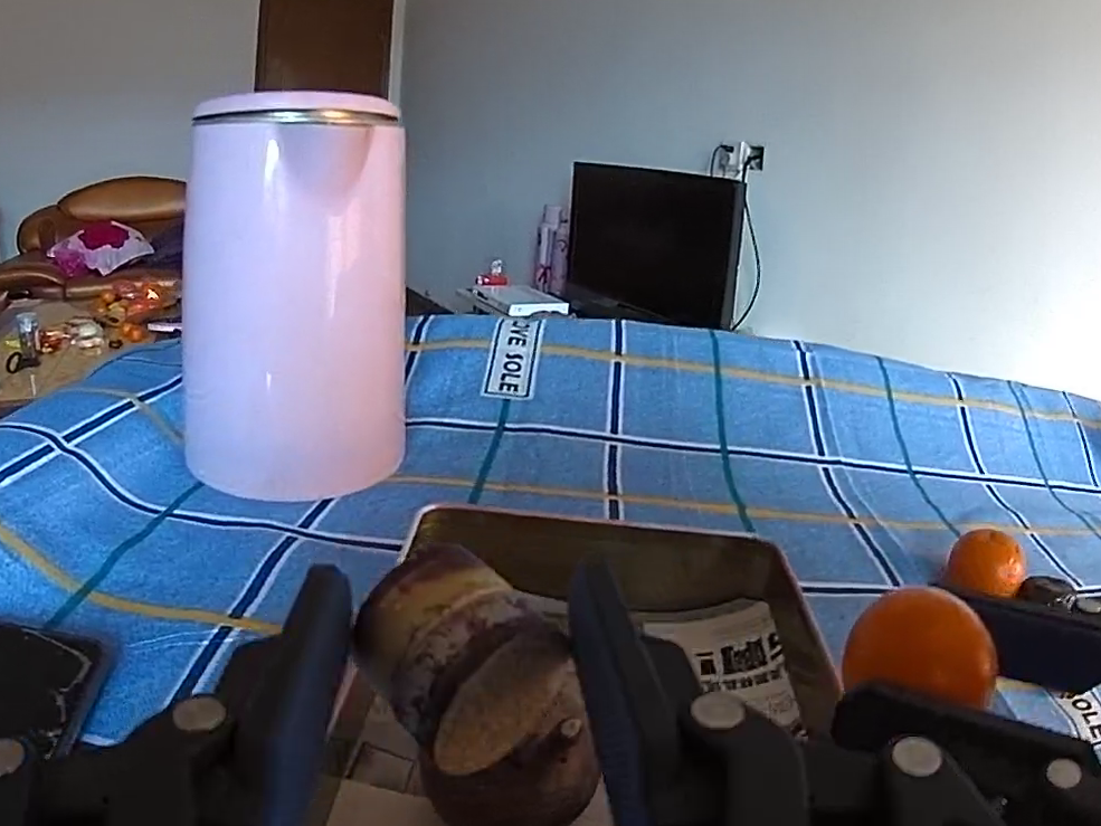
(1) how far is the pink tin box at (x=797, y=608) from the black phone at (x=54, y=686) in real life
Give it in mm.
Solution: ~271 millimeters.
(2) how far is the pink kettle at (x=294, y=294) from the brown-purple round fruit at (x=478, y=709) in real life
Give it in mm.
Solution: ~264 millimeters.
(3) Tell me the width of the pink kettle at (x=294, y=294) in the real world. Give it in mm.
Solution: ~121 millimeters.
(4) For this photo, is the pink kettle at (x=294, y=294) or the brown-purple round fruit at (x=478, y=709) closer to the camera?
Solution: The brown-purple round fruit.
